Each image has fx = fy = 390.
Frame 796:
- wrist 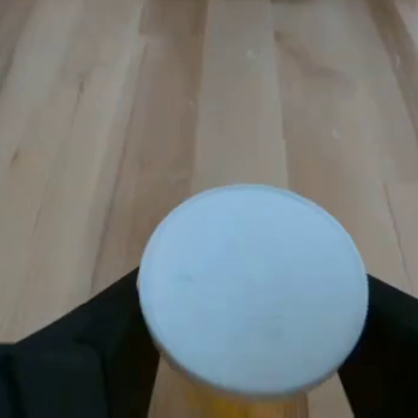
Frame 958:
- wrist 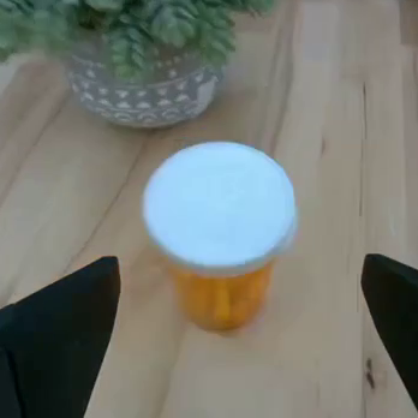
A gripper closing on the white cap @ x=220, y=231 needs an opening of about 0.044 m.
